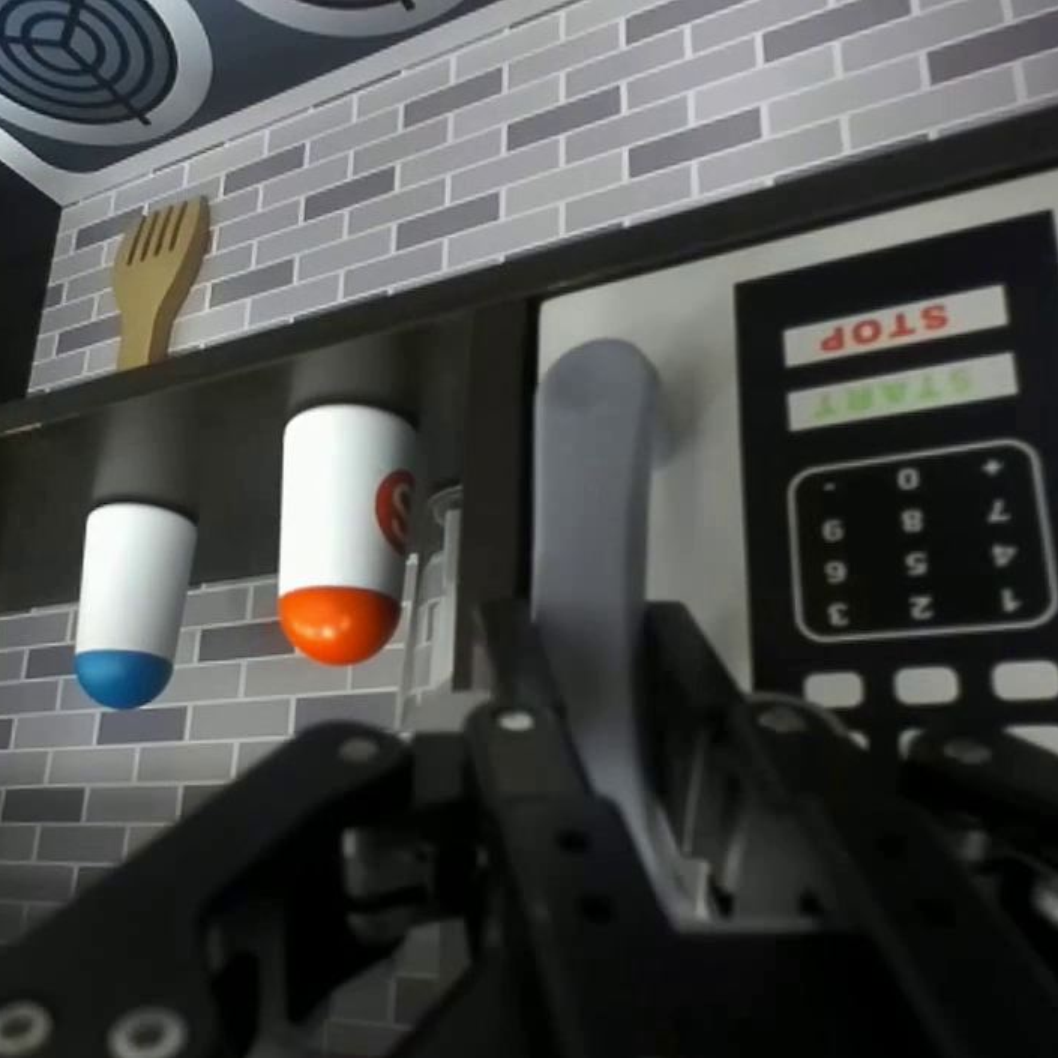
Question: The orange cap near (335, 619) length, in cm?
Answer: 2.6

